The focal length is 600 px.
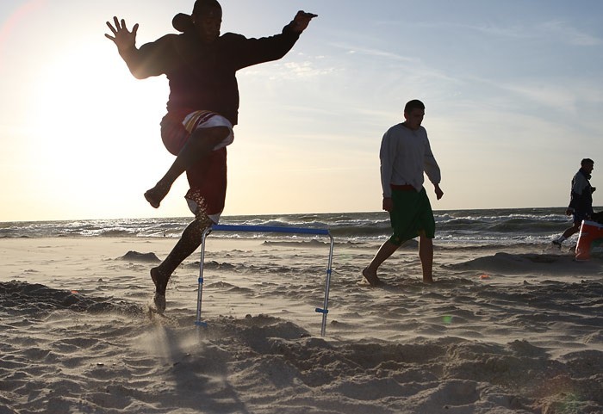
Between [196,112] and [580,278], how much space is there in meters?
4.85

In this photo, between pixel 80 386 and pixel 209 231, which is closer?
pixel 80 386

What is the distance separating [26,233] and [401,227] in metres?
23.6

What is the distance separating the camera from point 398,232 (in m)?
5.64

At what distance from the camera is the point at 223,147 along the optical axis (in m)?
3.50

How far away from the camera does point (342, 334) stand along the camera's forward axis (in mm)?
3410

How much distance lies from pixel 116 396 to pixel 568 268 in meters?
6.28

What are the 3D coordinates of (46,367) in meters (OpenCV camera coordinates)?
(-1.15, 0.72, 2.69)

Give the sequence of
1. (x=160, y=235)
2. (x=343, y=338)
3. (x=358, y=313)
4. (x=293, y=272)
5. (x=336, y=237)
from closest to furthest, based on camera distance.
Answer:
1. (x=343, y=338)
2. (x=358, y=313)
3. (x=293, y=272)
4. (x=336, y=237)
5. (x=160, y=235)

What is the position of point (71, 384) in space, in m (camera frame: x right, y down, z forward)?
(-0.93, 0.72, 2.41)

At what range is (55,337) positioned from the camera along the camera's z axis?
3.28 m

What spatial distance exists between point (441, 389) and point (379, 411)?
0.31 metres

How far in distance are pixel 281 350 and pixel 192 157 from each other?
1.14 meters

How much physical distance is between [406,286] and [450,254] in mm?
5465

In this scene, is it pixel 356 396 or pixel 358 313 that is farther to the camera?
pixel 358 313

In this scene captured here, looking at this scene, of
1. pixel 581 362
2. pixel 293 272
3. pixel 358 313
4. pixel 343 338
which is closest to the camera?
pixel 581 362

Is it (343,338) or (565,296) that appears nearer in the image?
(343,338)

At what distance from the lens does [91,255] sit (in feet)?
34.5

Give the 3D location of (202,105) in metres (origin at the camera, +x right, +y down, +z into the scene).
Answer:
(-0.57, -0.59, 3.45)

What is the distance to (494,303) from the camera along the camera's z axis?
4.50 meters

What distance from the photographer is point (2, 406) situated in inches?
83.7

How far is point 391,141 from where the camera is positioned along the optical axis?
5.76 metres

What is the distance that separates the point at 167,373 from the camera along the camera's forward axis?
2.58 metres
